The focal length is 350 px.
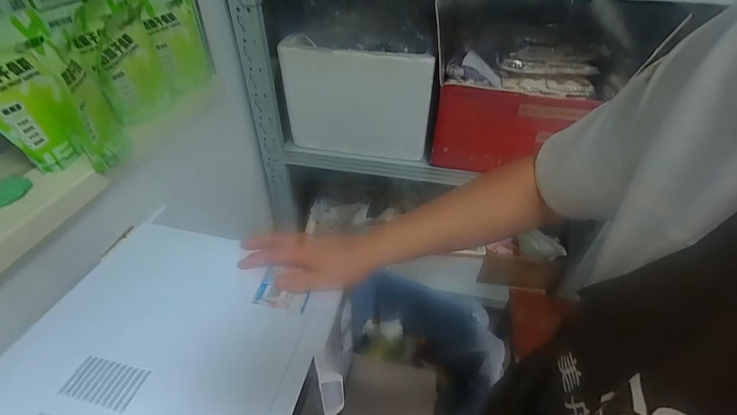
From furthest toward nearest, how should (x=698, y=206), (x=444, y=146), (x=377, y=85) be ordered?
(x=444, y=146) → (x=377, y=85) → (x=698, y=206)

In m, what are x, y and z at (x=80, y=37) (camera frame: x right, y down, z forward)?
(-0.483, -0.285, 0.581)

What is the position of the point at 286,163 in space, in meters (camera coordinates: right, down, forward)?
(-0.285, -0.152, 1.197)

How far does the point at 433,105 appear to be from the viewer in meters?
0.985

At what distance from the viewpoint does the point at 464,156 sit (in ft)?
3.402

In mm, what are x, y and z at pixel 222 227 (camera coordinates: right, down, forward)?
(-524, 73, 1246)

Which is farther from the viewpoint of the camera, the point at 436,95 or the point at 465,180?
the point at 465,180

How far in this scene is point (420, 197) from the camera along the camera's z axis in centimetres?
158.4

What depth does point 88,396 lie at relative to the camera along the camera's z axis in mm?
328

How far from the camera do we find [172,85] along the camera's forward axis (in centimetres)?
76.9

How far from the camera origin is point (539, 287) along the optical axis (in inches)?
52.85

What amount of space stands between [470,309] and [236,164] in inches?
34.00

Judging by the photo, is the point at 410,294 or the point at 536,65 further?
the point at 410,294

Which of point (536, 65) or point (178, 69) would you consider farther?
point (536, 65)

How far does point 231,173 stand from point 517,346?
1224 mm

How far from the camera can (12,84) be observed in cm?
48.6

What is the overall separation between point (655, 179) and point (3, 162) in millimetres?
850

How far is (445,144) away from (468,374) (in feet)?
2.444

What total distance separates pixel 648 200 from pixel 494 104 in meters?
0.677

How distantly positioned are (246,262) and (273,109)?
0.728m

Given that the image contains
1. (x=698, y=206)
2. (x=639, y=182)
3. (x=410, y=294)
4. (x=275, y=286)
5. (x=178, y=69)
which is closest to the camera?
(x=698, y=206)

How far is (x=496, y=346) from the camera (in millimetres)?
936

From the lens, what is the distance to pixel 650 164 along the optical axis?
10.49 inches
